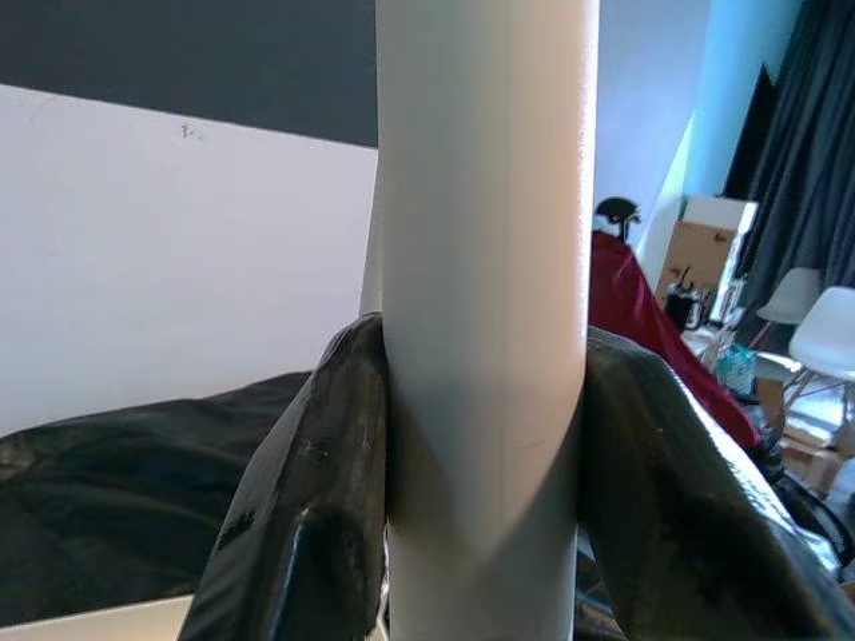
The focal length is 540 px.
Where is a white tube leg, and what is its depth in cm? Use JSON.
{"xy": [488, 80], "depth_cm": 6.6}
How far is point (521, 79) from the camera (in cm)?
6.5
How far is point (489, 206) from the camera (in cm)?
6.7
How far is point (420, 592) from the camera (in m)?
0.08
